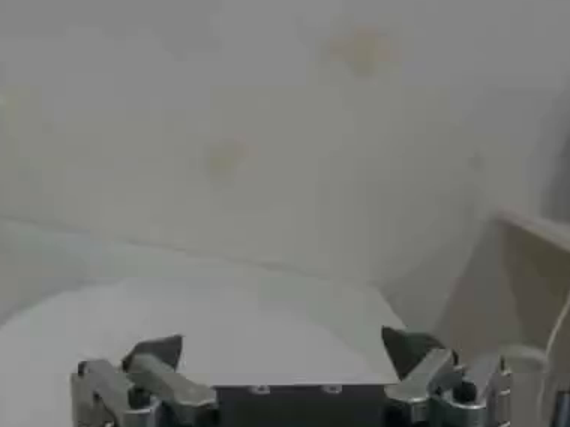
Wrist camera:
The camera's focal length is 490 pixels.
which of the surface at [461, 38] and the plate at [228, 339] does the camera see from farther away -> surface at [461, 38]
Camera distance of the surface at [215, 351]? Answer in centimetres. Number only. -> 44.4
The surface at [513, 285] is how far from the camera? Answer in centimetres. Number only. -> 77.2
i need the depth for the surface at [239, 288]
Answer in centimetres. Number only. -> 61.6
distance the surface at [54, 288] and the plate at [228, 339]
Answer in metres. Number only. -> 0.196
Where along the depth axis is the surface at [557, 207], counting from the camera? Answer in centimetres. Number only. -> 75.3
